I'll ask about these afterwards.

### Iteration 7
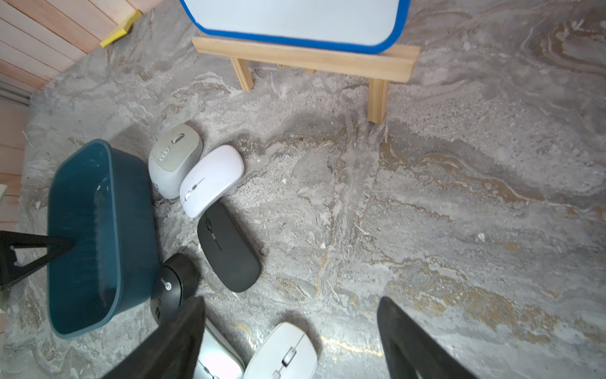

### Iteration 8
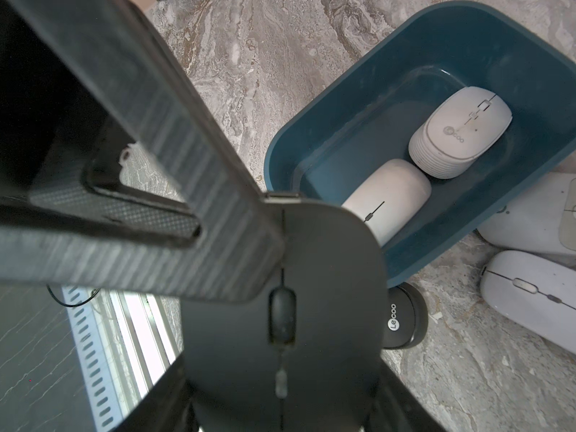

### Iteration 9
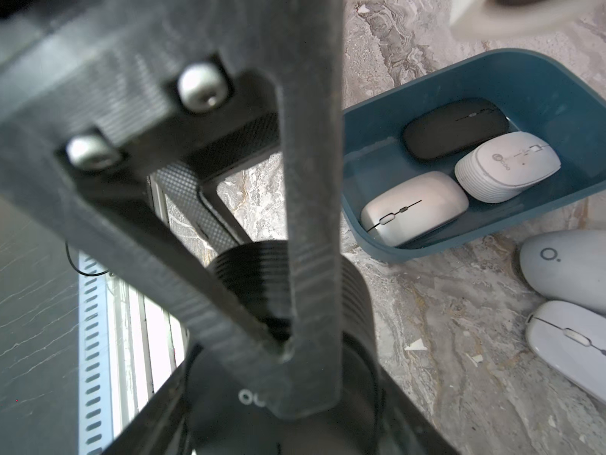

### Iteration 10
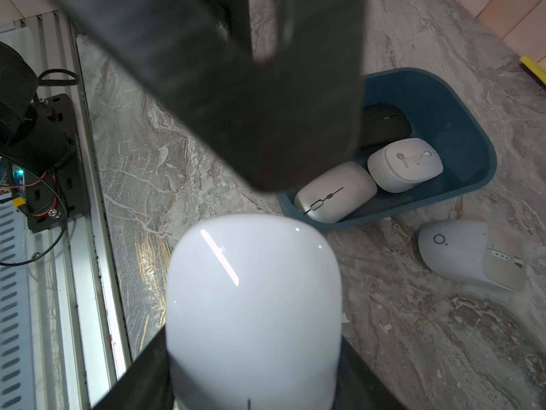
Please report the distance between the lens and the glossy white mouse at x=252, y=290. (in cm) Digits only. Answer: 7.1
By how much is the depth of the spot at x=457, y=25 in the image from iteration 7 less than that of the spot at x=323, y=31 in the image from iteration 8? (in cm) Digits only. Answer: 10.5
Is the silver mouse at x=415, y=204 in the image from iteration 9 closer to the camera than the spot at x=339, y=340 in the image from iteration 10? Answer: No.
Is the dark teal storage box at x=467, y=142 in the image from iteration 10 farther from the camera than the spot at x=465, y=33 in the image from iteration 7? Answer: Yes.
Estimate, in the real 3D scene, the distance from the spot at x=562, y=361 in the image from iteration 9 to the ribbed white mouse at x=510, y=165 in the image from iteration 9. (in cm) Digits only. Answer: 16.4
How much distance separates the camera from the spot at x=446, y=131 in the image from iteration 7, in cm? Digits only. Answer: 21.0
